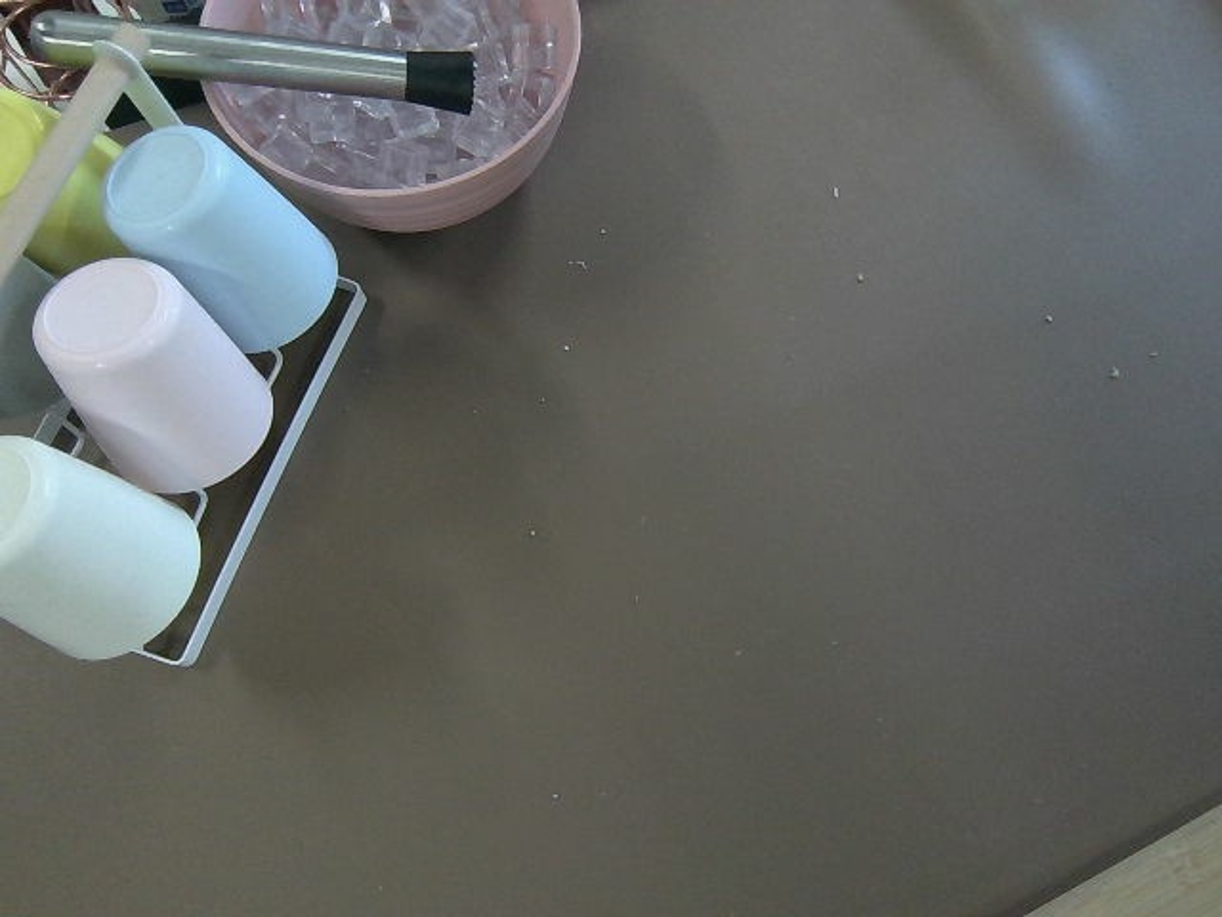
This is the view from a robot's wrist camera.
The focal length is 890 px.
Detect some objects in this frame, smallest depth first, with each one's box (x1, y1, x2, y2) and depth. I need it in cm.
- white plastic cup: [0, 436, 200, 659]; 33.7 cm
- light blue cup: [103, 126, 338, 353]; 35.4 cm
- white plastic cup: [34, 258, 273, 493]; 35.6 cm
- yellow-green cup: [0, 86, 128, 273]; 38.5 cm
- white plastic cup: [0, 258, 61, 416]; 39.7 cm
- metal muddler: [31, 11, 474, 115]; 45.2 cm
- pink bowl: [200, 0, 580, 231]; 45.4 cm
- clear ice cube: [220, 84, 273, 109]; 46.4 cm
- clear ice cube: [258, 122, 313, 174]; 47.2 cm
- white cup rack: [0, 25, 367, 667]; 47.6 cm
- clear ice cube: [340, 151, 382, 189]; 48.2 cm
- clear ice cube: [378, 139, 430, 187]; 48.5 cm
- clear ice cube: [390, 103, 439, 139]; 49.2 cm
- clear ice cube: [523, 71, 556, 118]; 49.4 cm
- clear ice cube: [454, 99, 506, 157]; 49.6 cm
- clear ice cube: [510, 21, 558, 71]; 50.1 cm
- clear ice cube: [361, 19, 409, 50]; 50.6 cm

